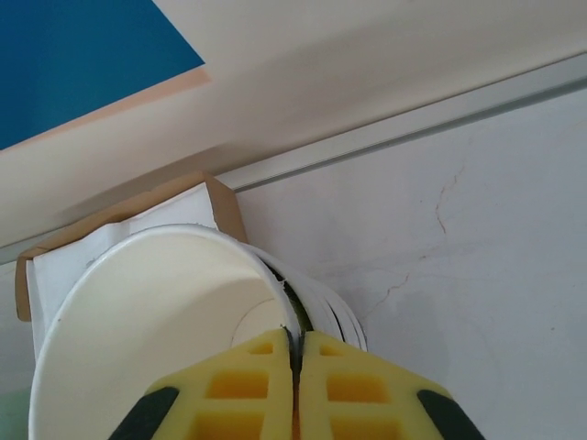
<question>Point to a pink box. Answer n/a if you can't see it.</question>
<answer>n/a</answer>
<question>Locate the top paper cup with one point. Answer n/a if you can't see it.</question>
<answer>(157, 302)</answer>
